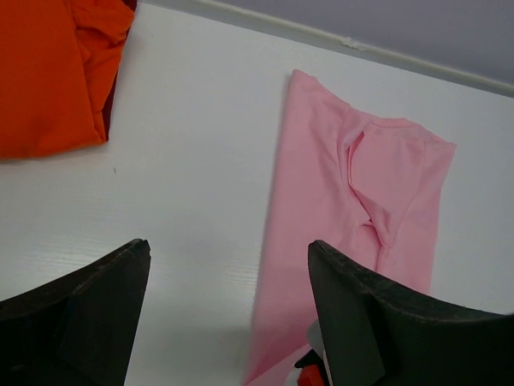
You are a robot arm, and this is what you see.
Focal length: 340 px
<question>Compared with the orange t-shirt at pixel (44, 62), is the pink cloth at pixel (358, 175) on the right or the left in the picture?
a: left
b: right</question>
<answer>b</answer>
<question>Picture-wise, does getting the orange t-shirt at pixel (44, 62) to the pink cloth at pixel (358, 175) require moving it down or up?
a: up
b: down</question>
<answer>b</answer>
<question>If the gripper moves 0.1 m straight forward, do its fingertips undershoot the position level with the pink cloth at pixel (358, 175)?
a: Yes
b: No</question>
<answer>a</answer>
